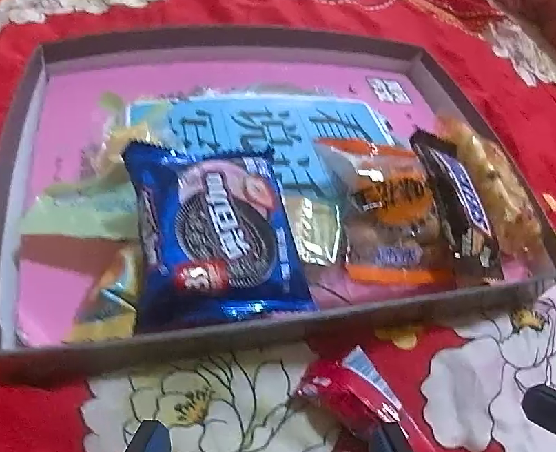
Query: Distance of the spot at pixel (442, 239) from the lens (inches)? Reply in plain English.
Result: Maybe 7.9 inches.
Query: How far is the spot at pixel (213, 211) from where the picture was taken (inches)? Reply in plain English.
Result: The spot at pixel (213, 211) sits about 6.1 inches away.
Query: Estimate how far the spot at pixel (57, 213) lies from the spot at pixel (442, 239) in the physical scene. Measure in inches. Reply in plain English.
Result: Straight line: 7.2 inches.
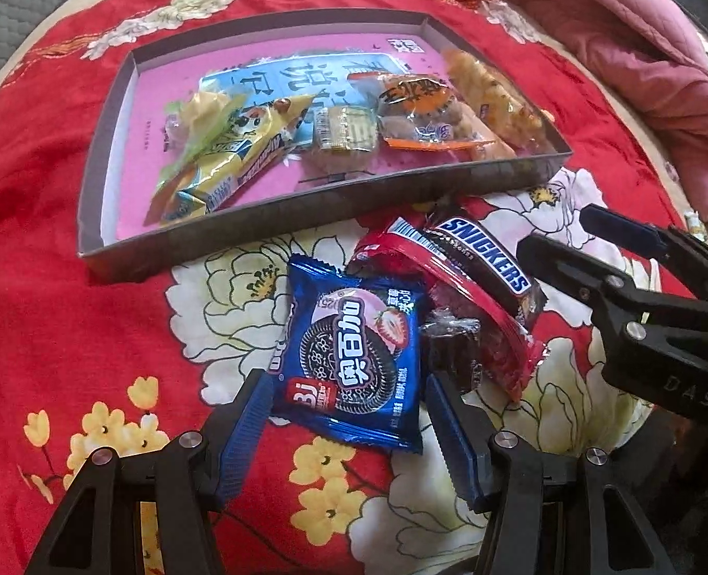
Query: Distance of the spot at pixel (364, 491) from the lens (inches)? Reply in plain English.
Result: Maybe 4.3 inches.
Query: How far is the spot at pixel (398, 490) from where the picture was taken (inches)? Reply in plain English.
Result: The spot at pixel (398, 490) sits about 4.3 inches away.
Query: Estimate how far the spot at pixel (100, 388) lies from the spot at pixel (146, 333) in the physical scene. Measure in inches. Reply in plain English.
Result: Straight line: 1.4 inches.
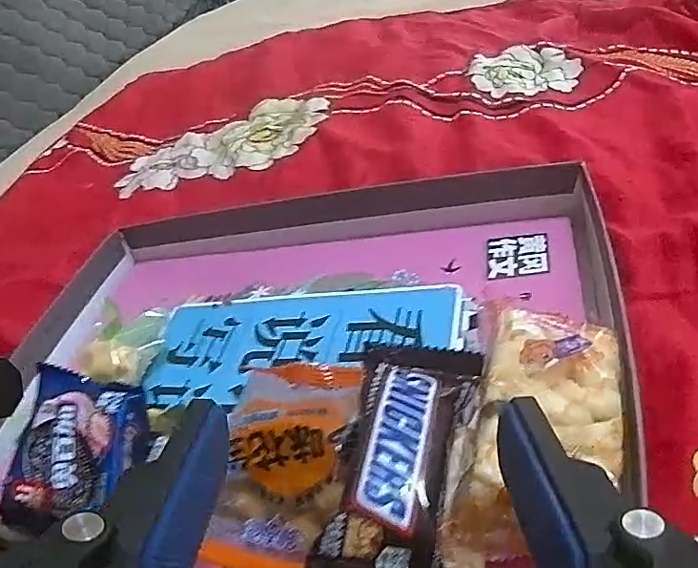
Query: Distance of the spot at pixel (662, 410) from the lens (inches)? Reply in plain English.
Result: Maybe 7.3 inches.
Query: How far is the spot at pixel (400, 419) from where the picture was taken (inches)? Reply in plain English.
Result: The spot at pixel (400, 419) sits about 6.8 inches away.
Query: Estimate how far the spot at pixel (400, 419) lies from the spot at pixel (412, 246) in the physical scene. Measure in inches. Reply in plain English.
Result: Straight line: 5.9 inches.
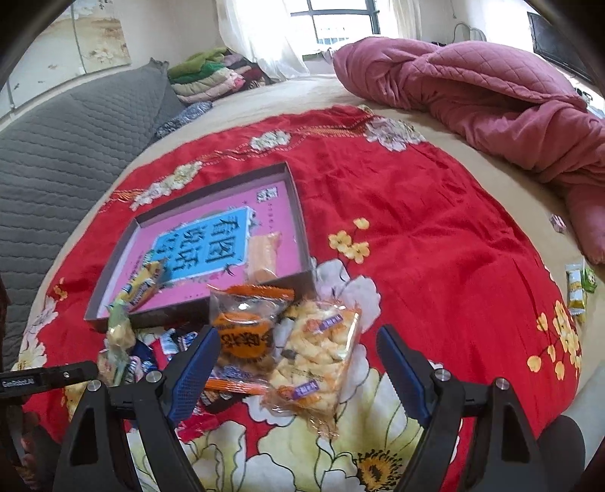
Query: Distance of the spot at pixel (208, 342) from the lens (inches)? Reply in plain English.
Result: Maybe 3.9 inches.
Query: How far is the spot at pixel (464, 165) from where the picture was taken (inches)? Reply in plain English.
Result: The spot at pixel (464, 165) sits about 12.5 inches away.
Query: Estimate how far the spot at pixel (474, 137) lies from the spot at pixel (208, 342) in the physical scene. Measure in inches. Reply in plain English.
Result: Straight line: 23.1 inches.
